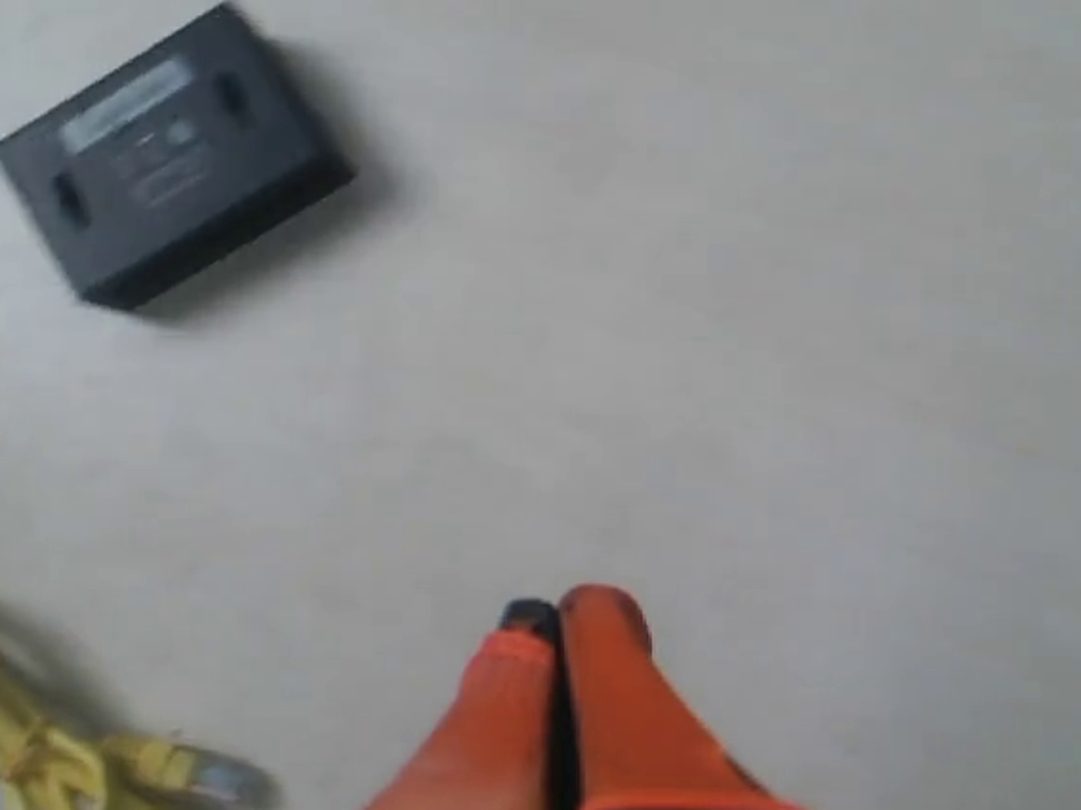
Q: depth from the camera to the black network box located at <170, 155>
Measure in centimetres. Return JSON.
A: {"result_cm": 25.7}
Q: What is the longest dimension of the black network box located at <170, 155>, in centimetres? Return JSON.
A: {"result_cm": 8.0}
